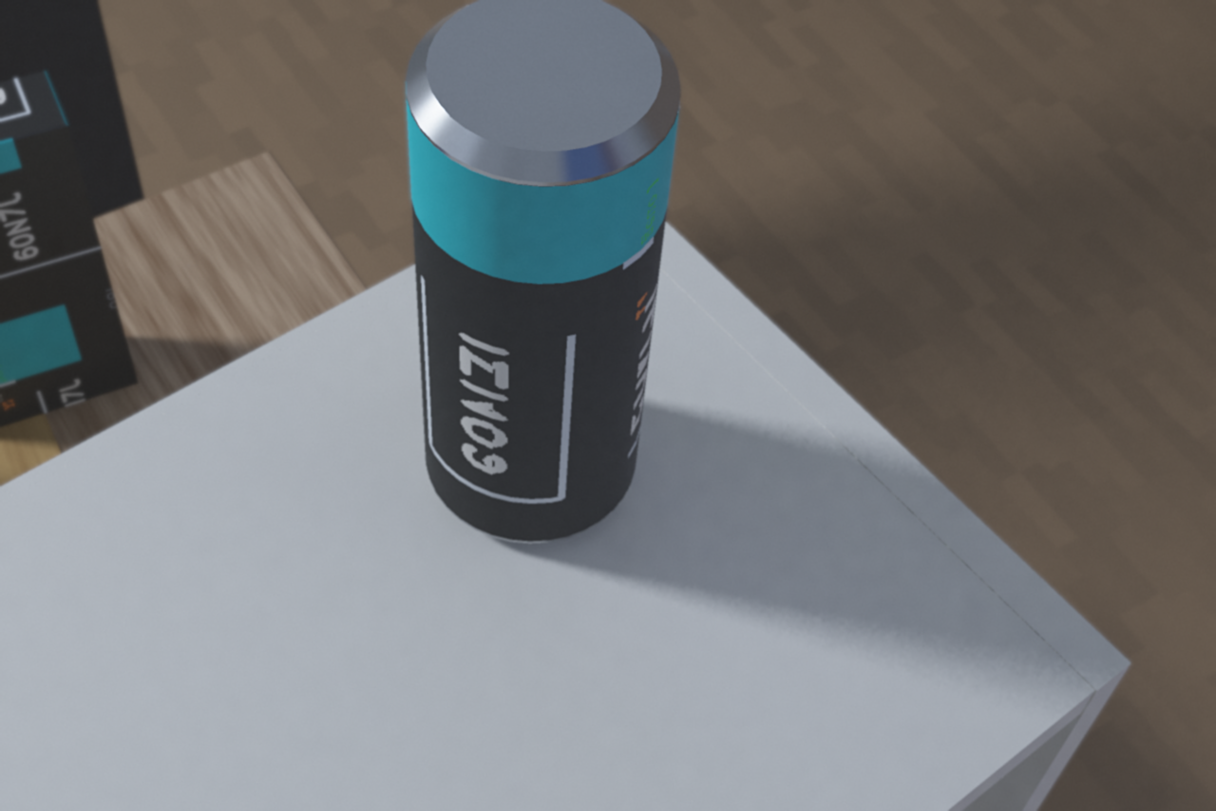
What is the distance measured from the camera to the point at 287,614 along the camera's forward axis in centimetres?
40.6

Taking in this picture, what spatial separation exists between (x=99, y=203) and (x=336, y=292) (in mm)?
594

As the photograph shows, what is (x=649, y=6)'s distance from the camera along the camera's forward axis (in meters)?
2.035

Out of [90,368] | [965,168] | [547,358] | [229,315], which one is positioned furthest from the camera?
[965,168]

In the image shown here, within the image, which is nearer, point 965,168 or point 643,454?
point 643,454

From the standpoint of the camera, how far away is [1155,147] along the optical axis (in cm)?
194.1

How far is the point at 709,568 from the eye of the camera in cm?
42.0

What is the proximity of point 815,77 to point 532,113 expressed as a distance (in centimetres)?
170.9

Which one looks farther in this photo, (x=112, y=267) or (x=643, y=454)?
(x=112, y=267)

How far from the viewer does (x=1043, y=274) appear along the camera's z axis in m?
1.818

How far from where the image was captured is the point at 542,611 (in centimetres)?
41.0

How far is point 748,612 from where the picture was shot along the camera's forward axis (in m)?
0.413

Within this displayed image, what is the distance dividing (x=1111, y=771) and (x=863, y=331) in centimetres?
50.9

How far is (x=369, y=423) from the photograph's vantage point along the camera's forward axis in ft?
1.443

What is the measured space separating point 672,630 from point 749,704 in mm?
26

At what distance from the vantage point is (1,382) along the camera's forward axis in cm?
86.6

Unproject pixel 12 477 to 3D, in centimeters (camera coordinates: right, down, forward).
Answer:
(-30.4, 3.7, 87.5)

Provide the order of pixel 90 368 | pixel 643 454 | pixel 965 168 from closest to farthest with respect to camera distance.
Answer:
pixel 643 454 < pixel 90 368 < pixel 965 168

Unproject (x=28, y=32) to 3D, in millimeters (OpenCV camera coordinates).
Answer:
(-440, -284, 1305)

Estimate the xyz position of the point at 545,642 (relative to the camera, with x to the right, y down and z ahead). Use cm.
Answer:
(-1.5, 5.6, 40.5)

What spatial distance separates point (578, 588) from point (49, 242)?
1.592 ft

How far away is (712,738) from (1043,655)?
0.084 metres

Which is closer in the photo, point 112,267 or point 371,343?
point 371,343
